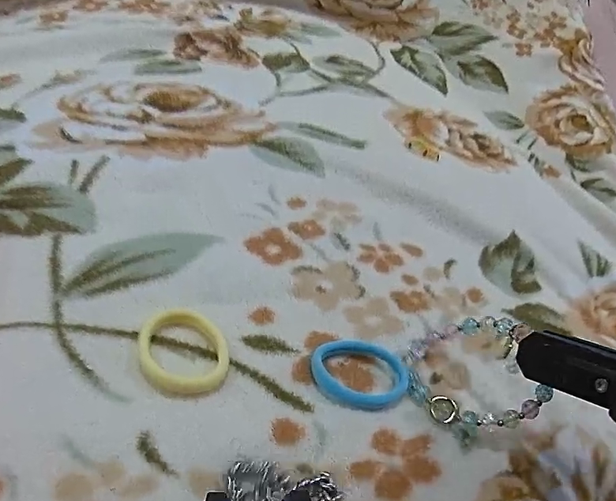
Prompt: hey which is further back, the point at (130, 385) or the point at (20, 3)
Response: The point at (20, 3).

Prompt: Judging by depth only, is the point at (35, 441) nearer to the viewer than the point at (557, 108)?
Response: Yes.

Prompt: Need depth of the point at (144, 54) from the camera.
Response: 0.40 metres.

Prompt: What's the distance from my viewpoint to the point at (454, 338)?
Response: 0.24 metres.

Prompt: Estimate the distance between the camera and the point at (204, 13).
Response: 0.49 metres.

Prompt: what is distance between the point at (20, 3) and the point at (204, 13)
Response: 0.20 metres.

